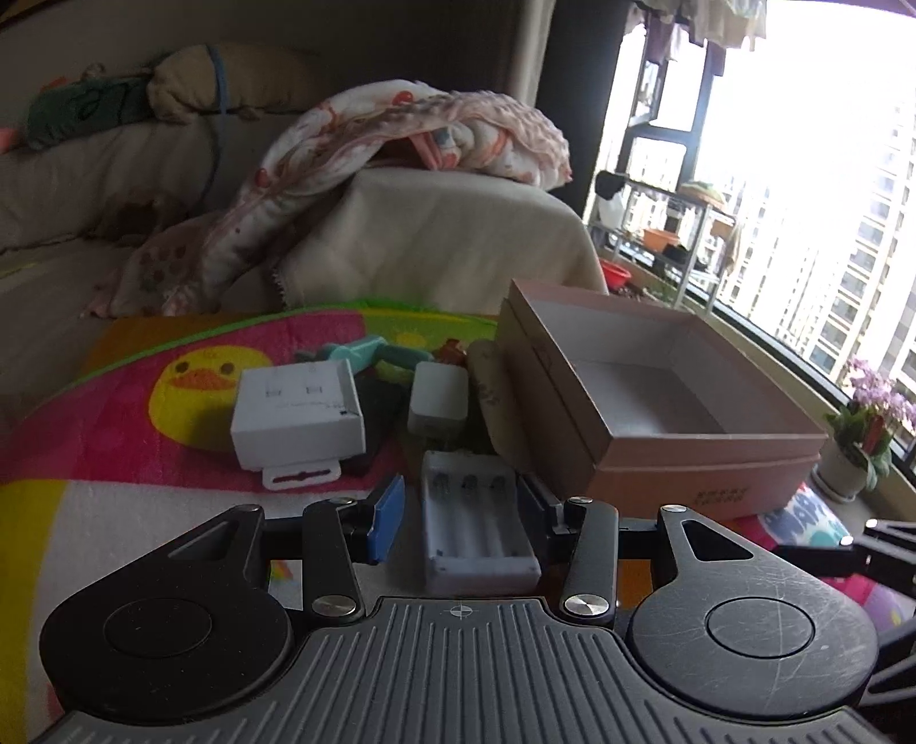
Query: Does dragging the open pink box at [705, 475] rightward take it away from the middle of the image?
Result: yes
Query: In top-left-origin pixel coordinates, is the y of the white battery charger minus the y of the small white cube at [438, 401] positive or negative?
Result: positive
